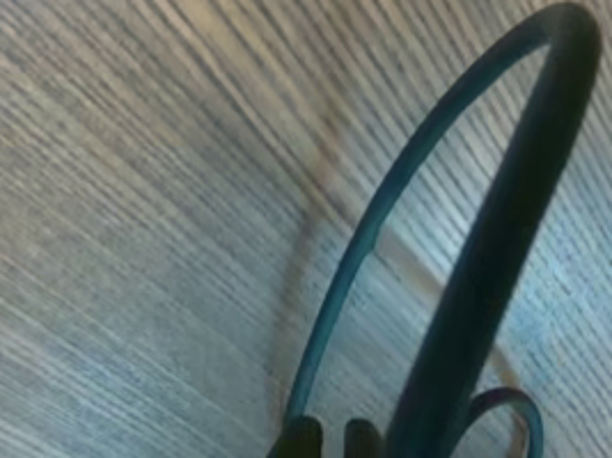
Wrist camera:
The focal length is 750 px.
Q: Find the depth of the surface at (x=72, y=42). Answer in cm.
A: About 12.9 centimetres.
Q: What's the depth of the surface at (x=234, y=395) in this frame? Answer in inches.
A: About 7.2 inches.
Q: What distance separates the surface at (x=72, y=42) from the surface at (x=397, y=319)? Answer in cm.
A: About 9.7 centimetres.
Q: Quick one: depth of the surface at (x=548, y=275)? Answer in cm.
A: About 18.1 centimetres.
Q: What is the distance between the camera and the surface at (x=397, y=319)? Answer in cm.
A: About 18.0 centimetres.
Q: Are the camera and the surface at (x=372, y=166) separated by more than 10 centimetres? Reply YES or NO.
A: YES.
